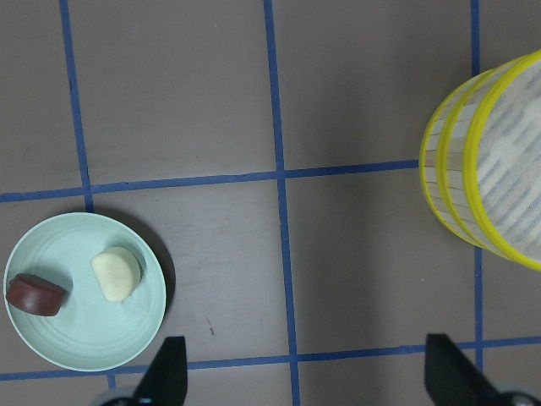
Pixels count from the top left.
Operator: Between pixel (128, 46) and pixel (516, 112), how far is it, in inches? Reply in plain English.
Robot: Measured point to point, pixel (516, 112) and pixel (128, 46) are 17.1in apart.
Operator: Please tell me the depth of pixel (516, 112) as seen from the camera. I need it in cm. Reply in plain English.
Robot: In camera coordinates, pixel (516, 112) has a depth of 38.6cm.
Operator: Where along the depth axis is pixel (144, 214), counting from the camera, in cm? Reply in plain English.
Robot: Pixel (144, 214) lies at roughly 48.9cm from the camera.
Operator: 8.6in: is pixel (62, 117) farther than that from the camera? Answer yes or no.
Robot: Yes.
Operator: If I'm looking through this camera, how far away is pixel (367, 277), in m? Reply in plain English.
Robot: Pixel (367, 277) sits 0.494m from the camera.
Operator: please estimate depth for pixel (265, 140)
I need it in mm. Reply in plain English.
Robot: The estimated depth of pixel (265, 140) from the camera is 477mm.
